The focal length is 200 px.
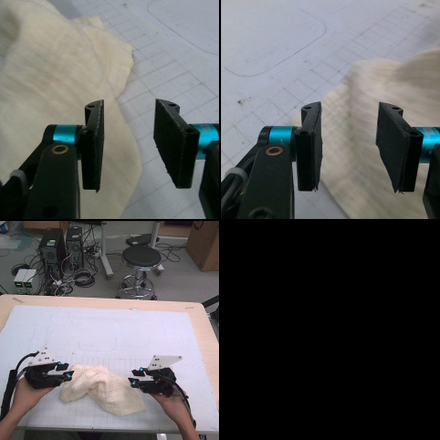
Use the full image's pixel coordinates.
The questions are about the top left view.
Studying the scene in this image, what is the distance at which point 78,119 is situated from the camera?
0.173 metres

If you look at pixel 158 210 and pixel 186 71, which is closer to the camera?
pixel 158 210

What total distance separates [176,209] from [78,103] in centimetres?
11.1

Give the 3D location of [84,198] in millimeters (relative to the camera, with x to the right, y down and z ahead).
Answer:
(-18, 63, 140)

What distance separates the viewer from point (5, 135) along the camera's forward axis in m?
0.167

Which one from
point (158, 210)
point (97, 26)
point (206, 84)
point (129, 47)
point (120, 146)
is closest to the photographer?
point (158, 210)

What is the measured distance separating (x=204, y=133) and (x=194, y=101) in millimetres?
111

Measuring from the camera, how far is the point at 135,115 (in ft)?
0.578

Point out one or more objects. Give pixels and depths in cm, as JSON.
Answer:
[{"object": "cloth", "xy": [53, 91], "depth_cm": 17.8}]

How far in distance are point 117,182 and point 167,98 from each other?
0.294 feet

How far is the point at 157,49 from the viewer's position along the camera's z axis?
224 millimetres

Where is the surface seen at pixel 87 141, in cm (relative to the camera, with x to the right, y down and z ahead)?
(-0.8, 1.2, 7.2)

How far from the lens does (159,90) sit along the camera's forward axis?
0.190 metres

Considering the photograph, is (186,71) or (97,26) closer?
(186,71)

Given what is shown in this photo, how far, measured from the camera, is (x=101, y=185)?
0.471 feet

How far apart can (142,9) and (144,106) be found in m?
0.169

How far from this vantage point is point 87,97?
17.6 centimetres

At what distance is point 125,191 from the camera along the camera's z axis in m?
0.140
